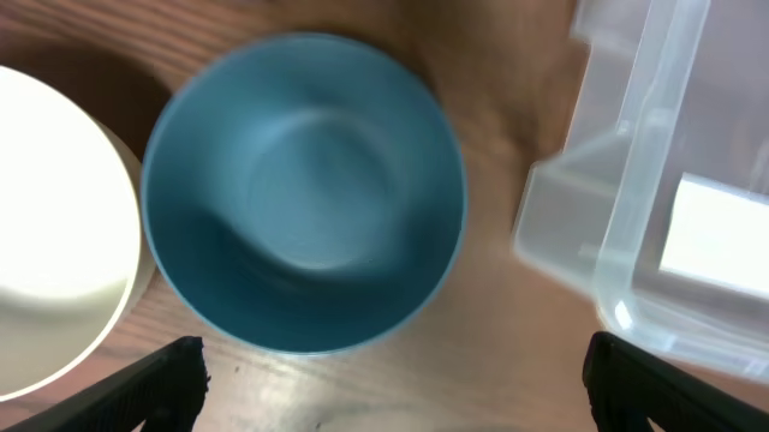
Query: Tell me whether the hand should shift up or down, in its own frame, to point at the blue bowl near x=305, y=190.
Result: down
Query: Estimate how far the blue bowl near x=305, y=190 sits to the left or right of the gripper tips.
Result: left by 2.2 inches
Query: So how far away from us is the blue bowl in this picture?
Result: about 10.6 inches
